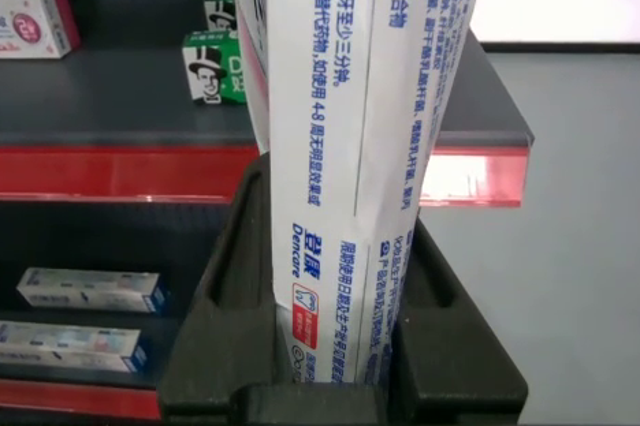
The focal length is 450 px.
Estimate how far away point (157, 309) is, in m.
0.70
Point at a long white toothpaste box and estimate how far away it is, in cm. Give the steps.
Location: (90, 348)
Endpoints: (62, 366), (65, 325)
Size in pixels = sqrt((65 - 62)^2 + (366 - 325)^2) = 41 px
Physical size ≈ 5.8 cm
Distance from the camera = focal length * physical size / size in pixels = 450 * 5.8 / 41 = 63.7 cm
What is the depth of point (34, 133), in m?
0.34
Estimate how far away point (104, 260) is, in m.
0.77
